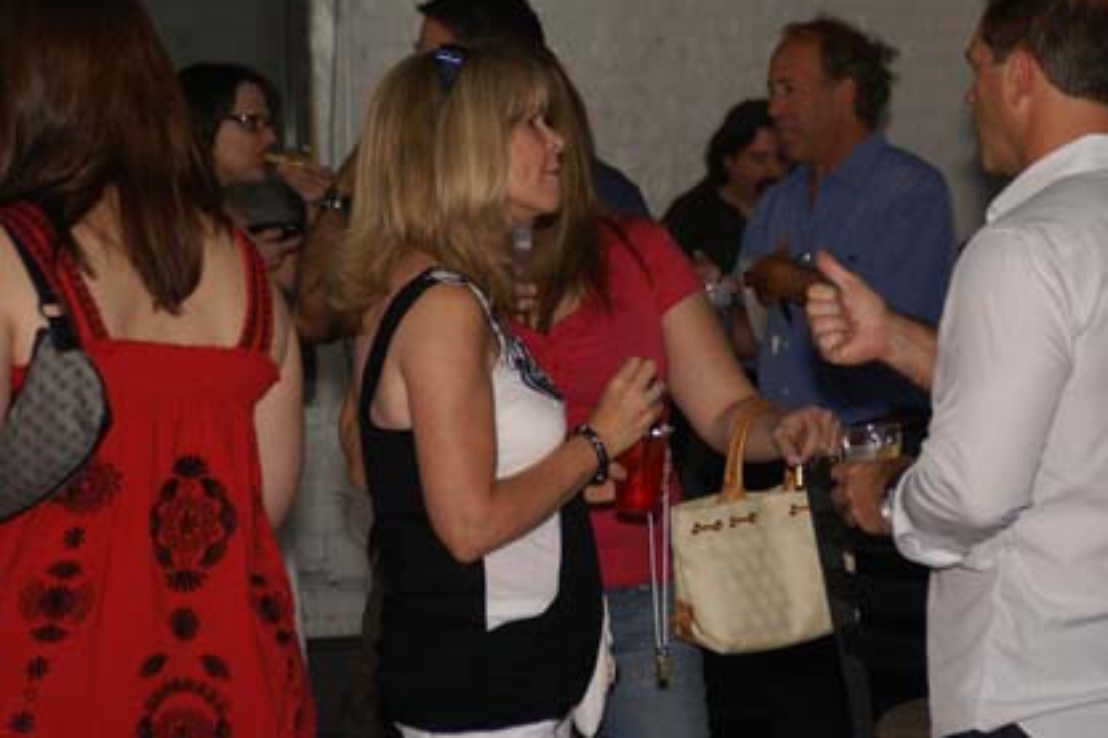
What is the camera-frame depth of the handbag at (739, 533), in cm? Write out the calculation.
Edges: (741, 410), (784, 649)
Real span across the line of sight ≈ 33.1 cm
Span in the image = √((784 - 741)² + (649 - 410)²) = 243 px
Focal length ≈ 3890 px
Depth = focal length · real span / span in the image = 3890 · 33.1 / 243 = 529.9 cm
